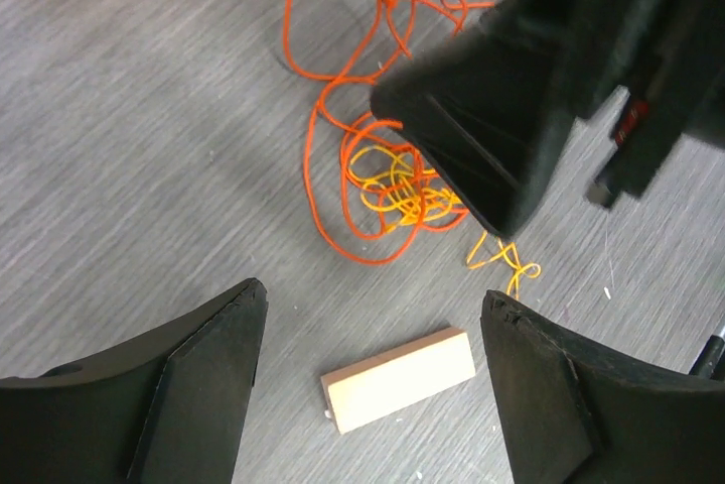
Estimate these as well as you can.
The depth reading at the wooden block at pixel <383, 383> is 20.4cm.
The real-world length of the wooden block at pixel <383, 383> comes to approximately 7.5cm.
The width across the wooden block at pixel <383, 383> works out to 2.7cm.
